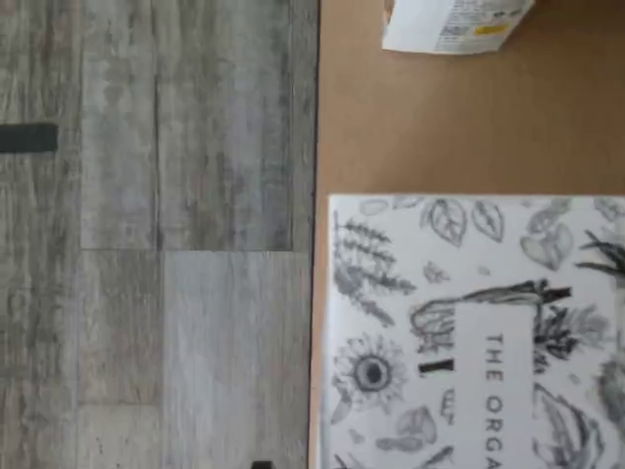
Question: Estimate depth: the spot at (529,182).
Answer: 29.6 centimeters

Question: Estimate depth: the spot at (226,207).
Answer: 37.5 centimeters

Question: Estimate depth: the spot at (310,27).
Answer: 37.6 centimeters

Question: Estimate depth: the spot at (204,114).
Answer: 37.6 centimeters

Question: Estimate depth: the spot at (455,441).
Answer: 11.1 centimeters

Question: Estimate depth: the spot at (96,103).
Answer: 37.8 centimeters

